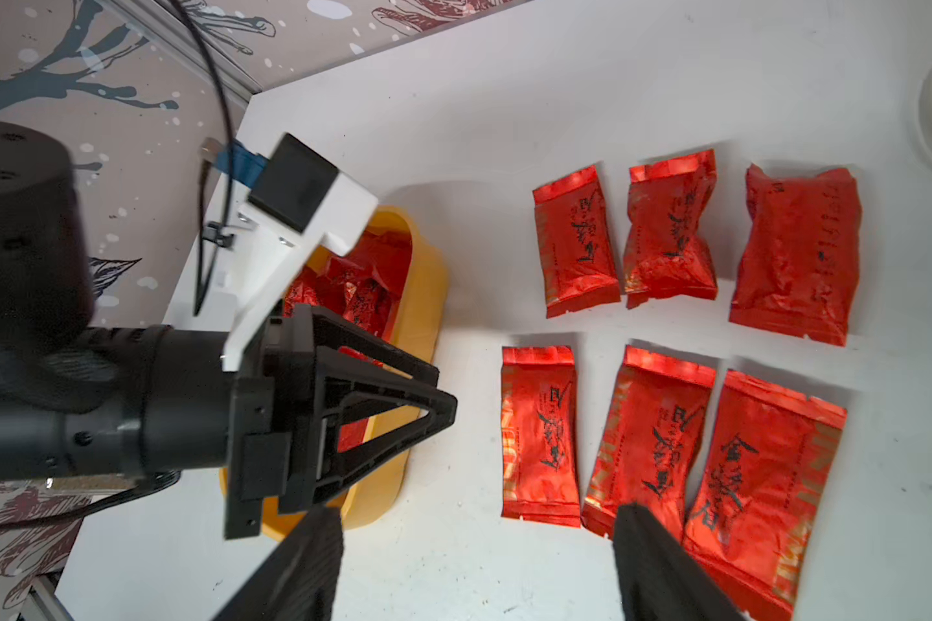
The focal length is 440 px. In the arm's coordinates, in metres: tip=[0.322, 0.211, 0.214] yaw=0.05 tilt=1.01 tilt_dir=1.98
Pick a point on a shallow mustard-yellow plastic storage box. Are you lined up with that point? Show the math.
Shallow mustard-yellow plastic storage box: at (365, 501)
Where the gripper would land if it went straight down: (643, 513)
Gap right in the image ≈ -0.174 m
Gap up in the image ≈ 0.005 m
Image right, in the arm's axes = (cos(yaw), sin(yaw)) = (cos(0.05), sin(0.05)) = (0.999, 0.050)
Image up, in the arm's axes = (-sin(yaw), cos(yaw)) = (-0.050, 0.999)
Move = gap right × image right + gap up × image up = -0.174 × (0.999, 0.050) + 0.005 × (-0.050, 0.999) = (-0.174, -0.004) m
Target = tip + move = (0.322, 0.211) + (-0.174, -0.004) = (0.148, 0.207) m
Distance to move = √((-0.174)² + (-0.004)²) = 0.174 m
Lined up (within 0.02 m)? 0.174 ≥ 0.02, so no
